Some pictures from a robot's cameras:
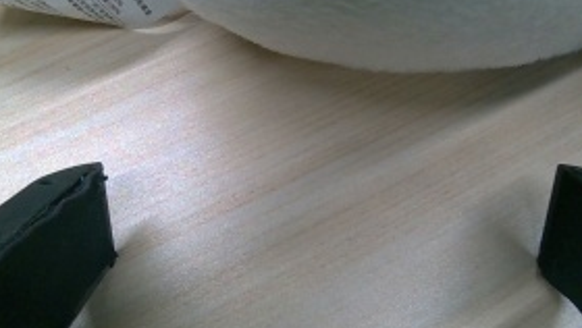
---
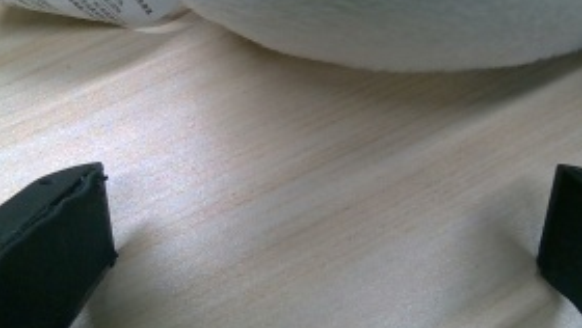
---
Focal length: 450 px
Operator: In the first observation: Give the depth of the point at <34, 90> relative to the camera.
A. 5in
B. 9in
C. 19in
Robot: A
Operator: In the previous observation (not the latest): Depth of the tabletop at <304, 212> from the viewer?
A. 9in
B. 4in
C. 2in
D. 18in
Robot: B
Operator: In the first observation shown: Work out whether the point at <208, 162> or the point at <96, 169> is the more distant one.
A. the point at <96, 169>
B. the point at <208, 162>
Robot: B
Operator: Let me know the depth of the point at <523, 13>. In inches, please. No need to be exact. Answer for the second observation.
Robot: 3in
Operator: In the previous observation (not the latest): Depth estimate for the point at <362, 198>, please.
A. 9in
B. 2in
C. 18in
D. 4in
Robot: D
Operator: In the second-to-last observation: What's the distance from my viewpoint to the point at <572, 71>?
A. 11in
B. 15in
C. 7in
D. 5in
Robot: D
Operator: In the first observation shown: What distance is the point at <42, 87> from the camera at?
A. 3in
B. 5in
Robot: B
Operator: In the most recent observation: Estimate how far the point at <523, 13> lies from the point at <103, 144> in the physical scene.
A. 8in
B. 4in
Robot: B
